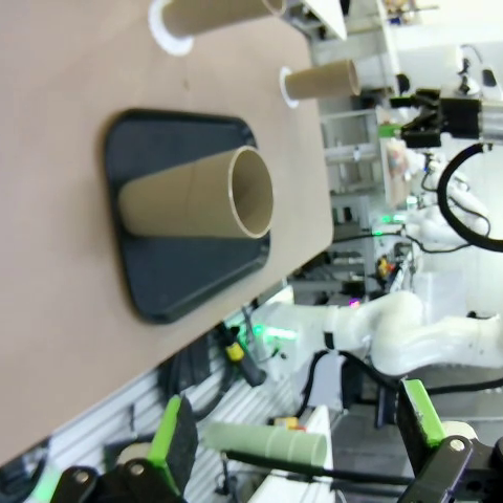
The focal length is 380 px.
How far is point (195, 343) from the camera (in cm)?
71.1
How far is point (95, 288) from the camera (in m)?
0.376
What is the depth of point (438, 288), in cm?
231.9
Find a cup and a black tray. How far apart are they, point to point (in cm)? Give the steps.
Cup: pixel (217, 196), depth: about 32.3 cm
Black tray: pixel (173, 272), depth: about 48.4 cm
Offset in the image plane: about 10.6 cm
Depth offset = 48.4 - 32.3 = 16.1 cm
Total distance = sqrt(offset in the image plane^2 + depth offset^2) = sqrt(10.6^2 + 16.1^2) = 19.3 cm
